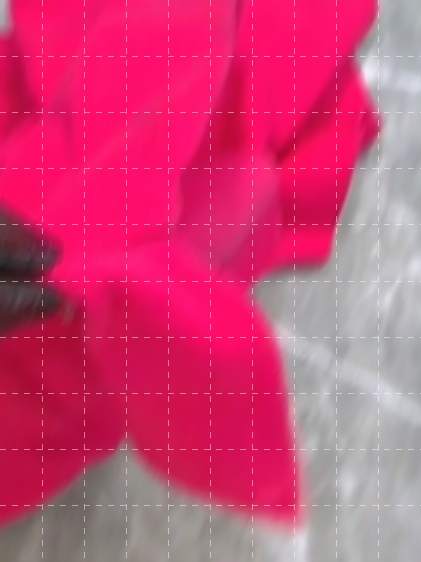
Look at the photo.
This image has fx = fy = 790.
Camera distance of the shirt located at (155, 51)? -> approx. 10.8 inches
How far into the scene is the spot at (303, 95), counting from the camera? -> approx. 13.8 inches
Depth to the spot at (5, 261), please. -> approx. 4.4 inches
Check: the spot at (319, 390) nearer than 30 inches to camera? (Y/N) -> Y
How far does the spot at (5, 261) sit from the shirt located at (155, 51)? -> approx. 7.1 inches
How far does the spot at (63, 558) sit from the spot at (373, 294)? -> approx. 6.9 inches
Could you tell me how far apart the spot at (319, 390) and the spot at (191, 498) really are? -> approx. 2.8 inches
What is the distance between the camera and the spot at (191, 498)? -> approx. 12.9 inches
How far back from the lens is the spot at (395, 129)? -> approx. 14.6 inches
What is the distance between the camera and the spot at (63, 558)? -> approx. 12.4 inches
